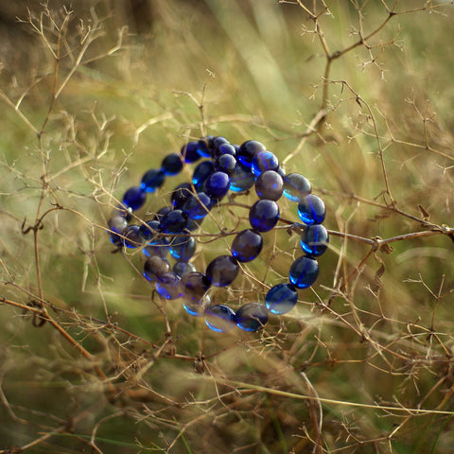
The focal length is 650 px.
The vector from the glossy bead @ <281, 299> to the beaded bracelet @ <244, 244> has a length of 23 mm.
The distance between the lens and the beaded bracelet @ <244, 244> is 224 mm.
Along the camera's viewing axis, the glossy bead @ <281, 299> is 226 mm out.
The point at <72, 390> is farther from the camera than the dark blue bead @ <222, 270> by 65 mm.
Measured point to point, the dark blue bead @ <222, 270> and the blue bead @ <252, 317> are 20 mm apart.
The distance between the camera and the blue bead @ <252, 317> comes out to 231 mm.
